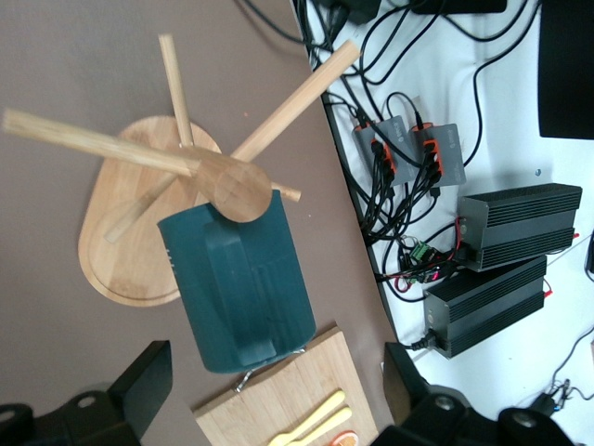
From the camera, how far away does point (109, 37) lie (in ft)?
1.15

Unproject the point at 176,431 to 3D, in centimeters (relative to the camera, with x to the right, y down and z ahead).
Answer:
(-17.0, 28.2, 49.1)

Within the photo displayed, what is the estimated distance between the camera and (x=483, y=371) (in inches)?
30.52

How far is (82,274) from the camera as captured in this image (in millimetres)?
393

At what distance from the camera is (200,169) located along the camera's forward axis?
172mm

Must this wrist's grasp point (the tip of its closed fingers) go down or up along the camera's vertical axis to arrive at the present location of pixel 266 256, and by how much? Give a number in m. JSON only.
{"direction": "up", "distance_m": 0.047}

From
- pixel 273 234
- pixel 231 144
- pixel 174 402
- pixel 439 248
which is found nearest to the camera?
pixel 273 234

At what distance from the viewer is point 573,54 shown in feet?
1.95

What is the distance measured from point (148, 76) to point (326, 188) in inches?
9.82

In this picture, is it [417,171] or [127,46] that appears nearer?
[127,46]

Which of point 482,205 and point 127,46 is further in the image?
point 482,205

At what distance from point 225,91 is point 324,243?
23.8cm

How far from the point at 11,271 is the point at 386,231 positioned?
1.506 feet

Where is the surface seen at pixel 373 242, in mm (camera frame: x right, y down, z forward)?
(113, 25, 551)

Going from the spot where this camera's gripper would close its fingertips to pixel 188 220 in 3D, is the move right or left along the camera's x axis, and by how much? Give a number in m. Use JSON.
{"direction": "left", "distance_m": 0.049}

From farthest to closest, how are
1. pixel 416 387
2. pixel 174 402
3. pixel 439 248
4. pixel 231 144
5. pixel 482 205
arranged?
pixel 439 248
pixel 482 205
pixel 174 402
pixel 231 144
pixel 416 387

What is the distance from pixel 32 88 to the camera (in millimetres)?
335

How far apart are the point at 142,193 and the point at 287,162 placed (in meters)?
0.17

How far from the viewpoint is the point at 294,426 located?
1.821 ft

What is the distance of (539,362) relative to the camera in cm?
86.5

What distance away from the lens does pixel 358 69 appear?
0.47 metres

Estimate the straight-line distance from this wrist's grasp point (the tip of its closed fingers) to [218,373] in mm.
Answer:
56

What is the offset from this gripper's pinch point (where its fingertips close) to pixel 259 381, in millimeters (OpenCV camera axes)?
(-47, 157, 345)

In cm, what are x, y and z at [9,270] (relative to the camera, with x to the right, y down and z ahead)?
(-29.6, 4.5, 36.4)

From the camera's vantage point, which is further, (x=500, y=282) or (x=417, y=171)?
(x=500, y=282)

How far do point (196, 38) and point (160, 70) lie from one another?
0.05 m

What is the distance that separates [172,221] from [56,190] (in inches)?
9.60
